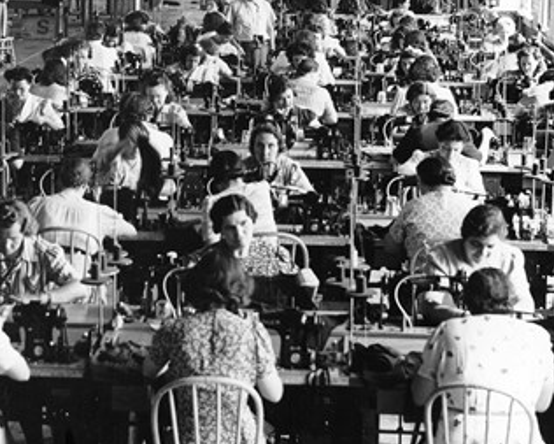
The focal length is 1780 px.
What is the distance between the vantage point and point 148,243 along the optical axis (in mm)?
9228

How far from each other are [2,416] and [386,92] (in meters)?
9.67

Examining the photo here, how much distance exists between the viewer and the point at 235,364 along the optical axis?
5.89 metres

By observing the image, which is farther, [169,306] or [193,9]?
[193,9]

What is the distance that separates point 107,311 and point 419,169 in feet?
6.92

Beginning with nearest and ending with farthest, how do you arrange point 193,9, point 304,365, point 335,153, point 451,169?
point 304,365 < point 451,169 < point 335,153 < point 193,9

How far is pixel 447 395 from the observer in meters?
5.88

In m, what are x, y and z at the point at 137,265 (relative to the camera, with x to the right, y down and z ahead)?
(-0.69, 0.22, 8.85)

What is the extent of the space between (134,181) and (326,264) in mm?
1817

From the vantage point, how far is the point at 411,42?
1692cm

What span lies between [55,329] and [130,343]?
29cm

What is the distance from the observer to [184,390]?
5884 millimetres

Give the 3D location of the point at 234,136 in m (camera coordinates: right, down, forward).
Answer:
(-0.31, -0.61, 12.73)

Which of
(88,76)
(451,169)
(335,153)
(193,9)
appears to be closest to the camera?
(451,169)

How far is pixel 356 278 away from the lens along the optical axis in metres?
7.82

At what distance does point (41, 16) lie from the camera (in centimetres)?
3017

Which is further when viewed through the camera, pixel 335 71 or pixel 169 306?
pixel 335 71

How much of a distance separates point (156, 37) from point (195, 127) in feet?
21.3

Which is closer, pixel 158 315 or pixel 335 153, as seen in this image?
pixel 158 315

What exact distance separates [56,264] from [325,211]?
194 cm

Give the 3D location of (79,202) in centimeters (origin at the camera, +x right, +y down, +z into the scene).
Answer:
(-97, -10, 883)

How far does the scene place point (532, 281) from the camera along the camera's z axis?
30.2ft

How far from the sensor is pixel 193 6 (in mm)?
32289
